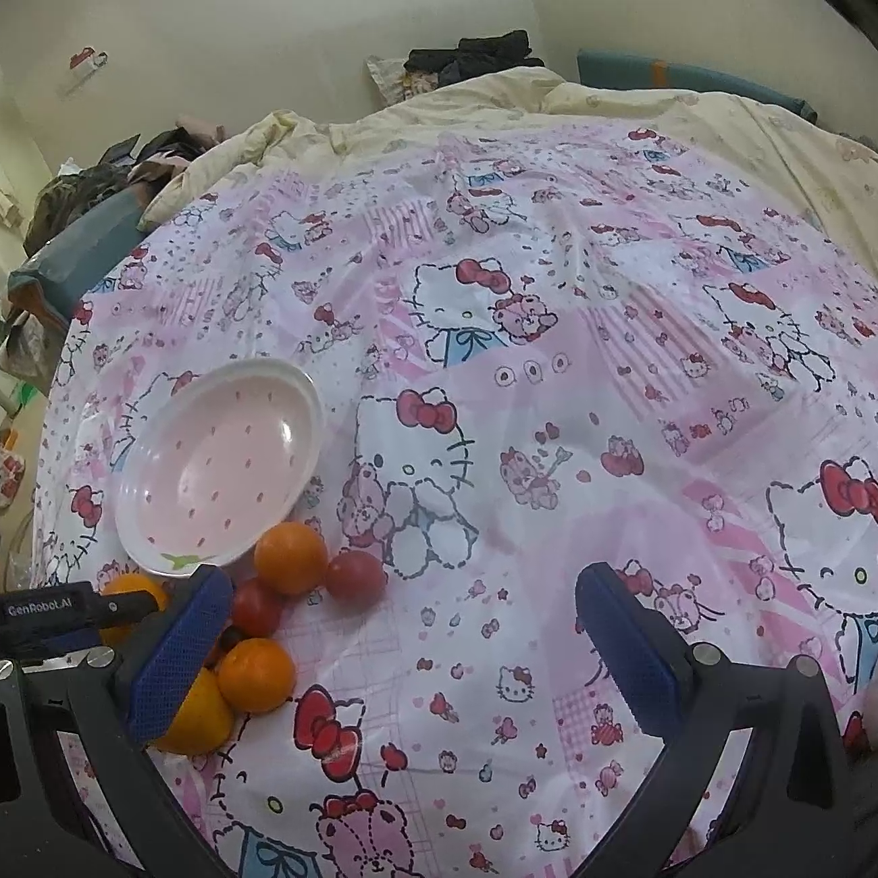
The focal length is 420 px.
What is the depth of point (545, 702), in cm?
15.4
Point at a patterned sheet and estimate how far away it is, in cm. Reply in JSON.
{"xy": [569, 346], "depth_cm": 27.6}
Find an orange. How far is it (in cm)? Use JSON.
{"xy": [254, 675], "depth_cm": 18.1}
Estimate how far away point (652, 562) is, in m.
0.187
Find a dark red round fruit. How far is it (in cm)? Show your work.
Pixel: (355, 577)
Opposite edges: (327, 568), (384, 587)
Size in the image = sqrt((384 - 327)**2 + (587 - 568)**2) = 60 px
True size ~ 3.2 cm
Distance = focal length * true size / size in the image = 420 * 3.2 / 60 = 22.4 cm
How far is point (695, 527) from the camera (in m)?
0.191
